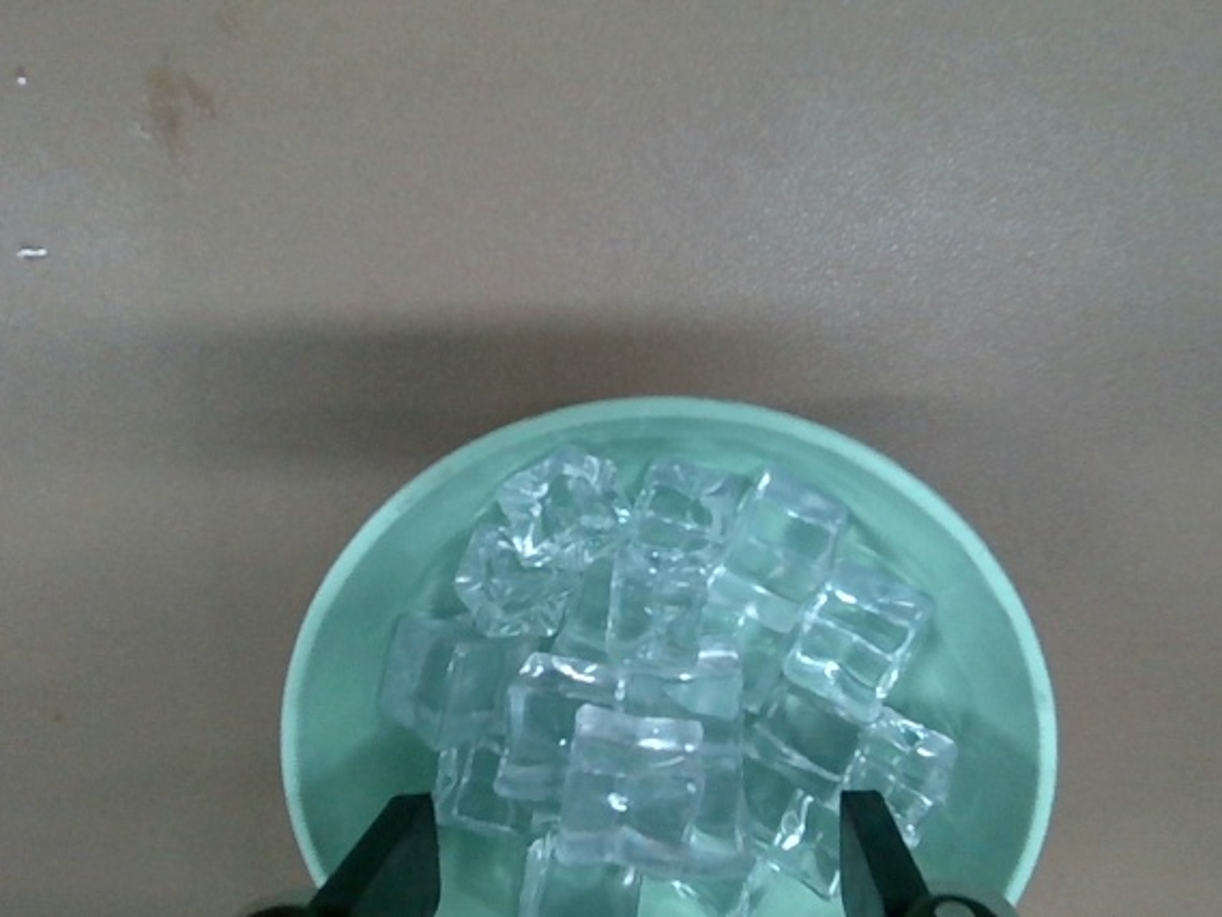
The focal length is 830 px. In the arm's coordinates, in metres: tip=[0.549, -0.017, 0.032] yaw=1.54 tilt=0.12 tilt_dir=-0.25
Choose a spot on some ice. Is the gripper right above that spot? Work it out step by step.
Ice: at (664, 688)
Going straight down, the gripper lands at: (642, 781)
Offset right in the picture ≈ 0.005 m
Offset up in the picture ≈ 0.021 m
Picture right, in the arm's axes = (cos(yaw), sin(yaw)) = (cos(1.54), sin(1.54)) = (0.031, 1.000)
Picture up, in the arm's axes = (-sin(yaw), cos(yaw)) = (-1.000, 0.031)
Move = offset right * picture right + offset up * picture up = 0.005 * (0.031, 1.000) + 0.021 * (-1.000, 0.031) = (-0.021, 0.006) m
Target = tip + move = (0.549, -0.017) + (-0.021, 0.006) = (0.528, -0.011) m
Length of the move = sqrt((-0.021)^2 + 0.006^2) = 0.022 m
Lined up (within 0.02 m)? 0.022 >= 0.02, so no
